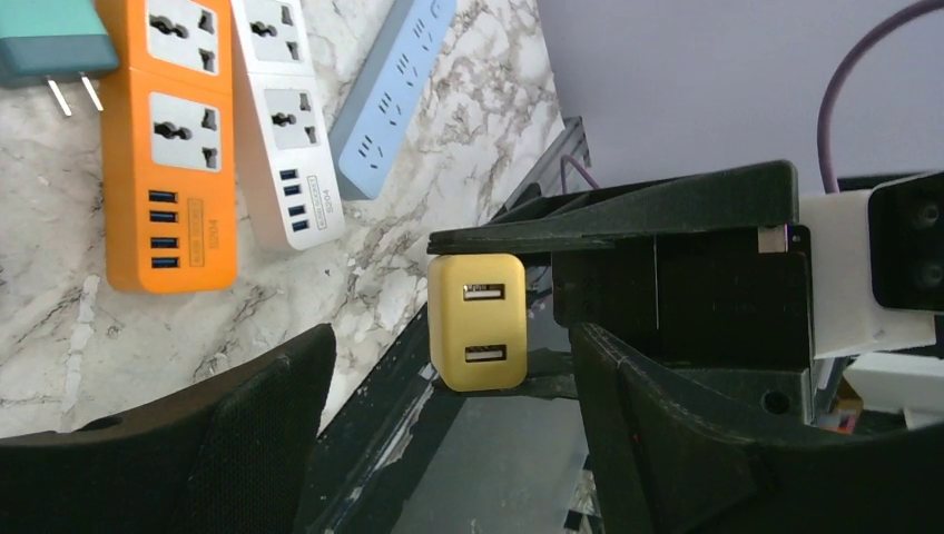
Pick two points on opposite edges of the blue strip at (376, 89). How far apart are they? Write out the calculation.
Physical size ~ 5.0 cm
Edges: (355, 80), (415, 106)
Size in the image = sqrt((415 - 355)**2 + (106 - 80)**2) = 65 px
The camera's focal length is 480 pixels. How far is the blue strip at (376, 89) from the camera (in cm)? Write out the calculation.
Distance = focal length * physical size / size in the image = 480 * 5.0 / 65 = 36.9 cm
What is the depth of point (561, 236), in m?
0.166
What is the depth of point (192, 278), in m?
0.238
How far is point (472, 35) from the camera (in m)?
0.521
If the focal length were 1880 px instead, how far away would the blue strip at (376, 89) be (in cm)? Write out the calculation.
Distance = focal length * physical size / size in the image = 1880 * 5.0 / 65 = 144.6 cm
